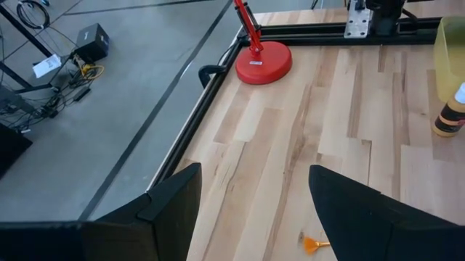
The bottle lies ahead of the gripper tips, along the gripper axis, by 25.4 cm.
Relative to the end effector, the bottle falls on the right.
